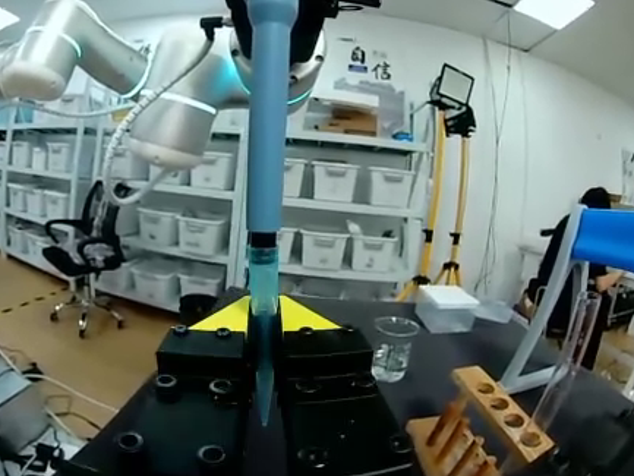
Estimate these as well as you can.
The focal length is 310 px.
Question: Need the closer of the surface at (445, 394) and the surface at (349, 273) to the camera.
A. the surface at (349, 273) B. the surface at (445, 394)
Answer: B

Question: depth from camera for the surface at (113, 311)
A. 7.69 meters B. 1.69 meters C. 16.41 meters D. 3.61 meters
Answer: B

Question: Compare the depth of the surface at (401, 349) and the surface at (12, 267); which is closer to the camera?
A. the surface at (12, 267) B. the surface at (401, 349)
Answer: B

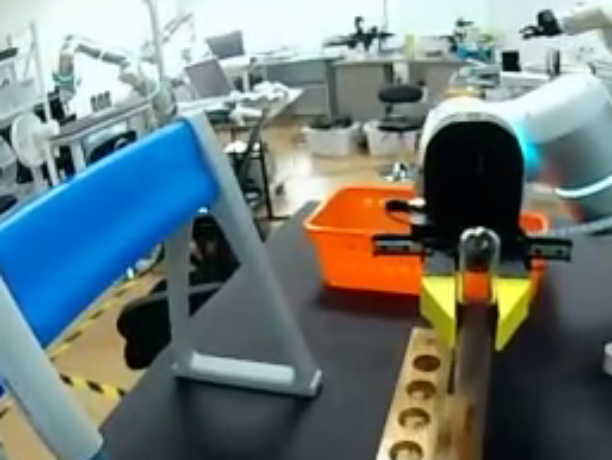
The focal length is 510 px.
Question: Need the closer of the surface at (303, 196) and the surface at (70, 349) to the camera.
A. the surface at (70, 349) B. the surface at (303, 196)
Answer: A

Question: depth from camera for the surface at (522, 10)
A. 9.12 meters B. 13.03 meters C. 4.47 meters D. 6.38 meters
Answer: C

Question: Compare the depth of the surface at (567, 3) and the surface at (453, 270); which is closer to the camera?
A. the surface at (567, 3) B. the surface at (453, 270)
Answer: B

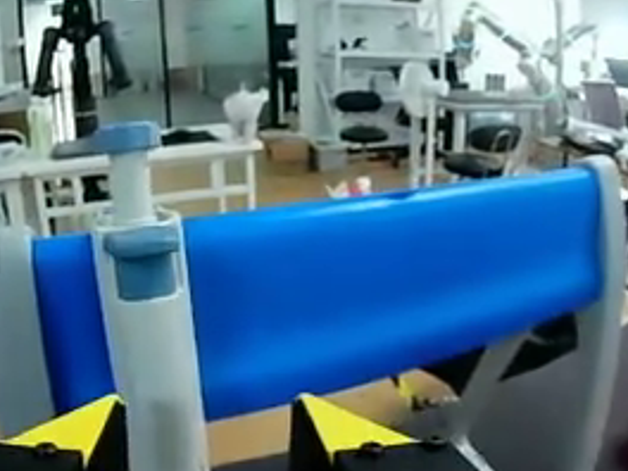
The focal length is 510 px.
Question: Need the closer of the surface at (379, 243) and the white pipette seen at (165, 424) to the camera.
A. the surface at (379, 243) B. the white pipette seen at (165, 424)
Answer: B

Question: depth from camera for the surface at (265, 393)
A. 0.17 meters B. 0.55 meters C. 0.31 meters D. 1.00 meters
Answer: A

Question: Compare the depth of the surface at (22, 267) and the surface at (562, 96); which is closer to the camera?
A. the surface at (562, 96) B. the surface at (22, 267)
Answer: B

